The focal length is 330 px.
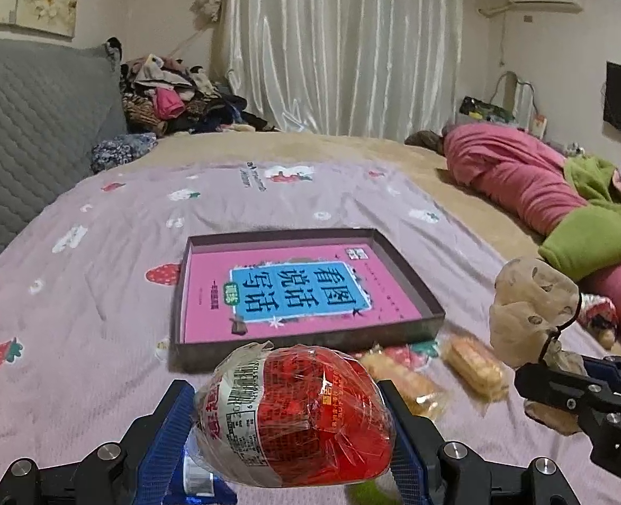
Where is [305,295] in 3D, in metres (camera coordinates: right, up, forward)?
(-0.007, -0.055, 0.417)

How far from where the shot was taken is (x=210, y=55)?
222.6cm

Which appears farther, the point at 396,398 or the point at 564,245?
the point at 564,245

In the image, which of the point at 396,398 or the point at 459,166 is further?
the point at 459,166

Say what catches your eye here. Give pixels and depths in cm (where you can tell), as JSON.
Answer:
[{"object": "green ring", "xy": [373, 499]}, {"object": "red snack packet", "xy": [296, 417], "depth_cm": 8.4}, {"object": "purple bedsheet", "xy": [53, 361], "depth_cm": 25.7}, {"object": "shallow box", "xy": [402, 266], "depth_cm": 46.7}]

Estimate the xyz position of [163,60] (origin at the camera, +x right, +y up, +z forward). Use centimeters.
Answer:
(-89.7, 127.8, 169.6)

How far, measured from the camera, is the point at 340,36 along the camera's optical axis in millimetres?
2301

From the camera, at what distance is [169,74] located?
65.04 inches

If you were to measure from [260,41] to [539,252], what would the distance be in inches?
95.55

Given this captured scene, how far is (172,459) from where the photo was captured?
0.08 m

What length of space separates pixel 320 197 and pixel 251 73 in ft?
6.83

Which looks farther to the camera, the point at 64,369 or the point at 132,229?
the point at 132,229

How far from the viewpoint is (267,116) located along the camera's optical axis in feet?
7.87

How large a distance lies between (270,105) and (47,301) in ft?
7.71

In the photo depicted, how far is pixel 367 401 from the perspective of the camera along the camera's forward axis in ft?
0.30

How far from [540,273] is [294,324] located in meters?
0.27

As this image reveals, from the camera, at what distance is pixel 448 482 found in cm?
6.2

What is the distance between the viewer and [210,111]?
1761 millimetres
